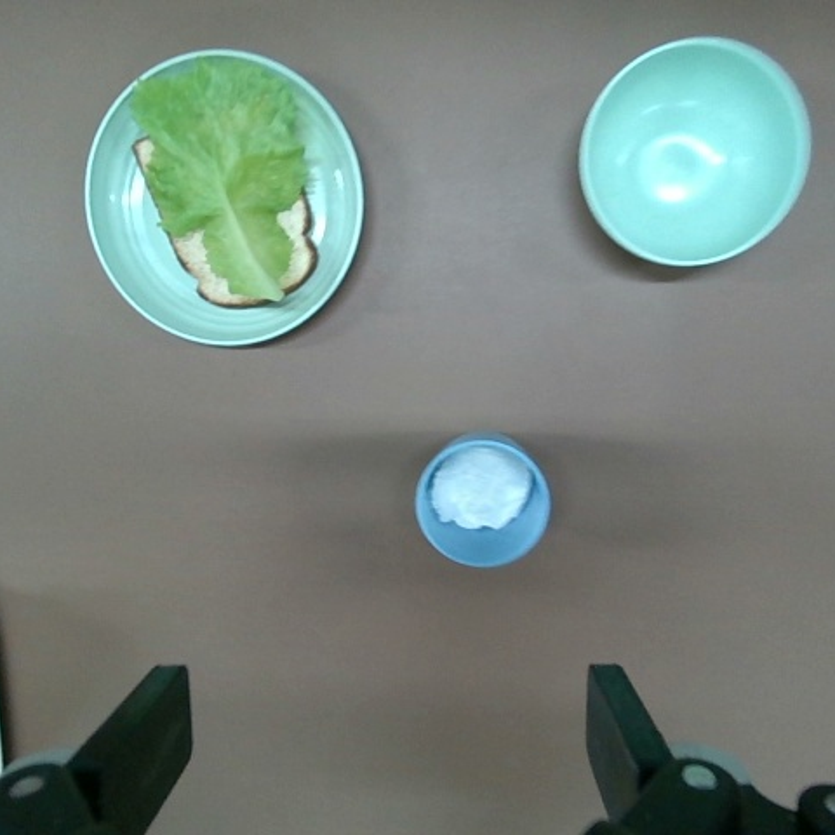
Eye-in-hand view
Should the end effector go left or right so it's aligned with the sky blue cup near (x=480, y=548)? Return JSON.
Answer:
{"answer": "right"}
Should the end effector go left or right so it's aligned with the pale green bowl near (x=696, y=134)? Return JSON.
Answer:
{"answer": "right"}
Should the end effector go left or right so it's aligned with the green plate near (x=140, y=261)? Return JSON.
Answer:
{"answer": "left"}
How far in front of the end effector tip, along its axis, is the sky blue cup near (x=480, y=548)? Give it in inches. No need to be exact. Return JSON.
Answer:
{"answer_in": 11}
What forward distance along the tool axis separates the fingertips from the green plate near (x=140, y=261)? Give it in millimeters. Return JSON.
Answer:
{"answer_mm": 341}
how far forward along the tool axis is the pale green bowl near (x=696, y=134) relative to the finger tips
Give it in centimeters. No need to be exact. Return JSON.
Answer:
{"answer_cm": 30}
